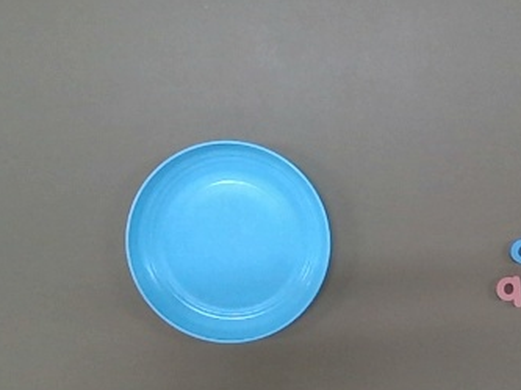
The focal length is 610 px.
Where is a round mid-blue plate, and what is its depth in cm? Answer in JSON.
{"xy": [227, 234], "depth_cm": 60.6}
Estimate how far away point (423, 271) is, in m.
0.616
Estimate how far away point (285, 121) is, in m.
0.601
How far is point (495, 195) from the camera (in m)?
0.609
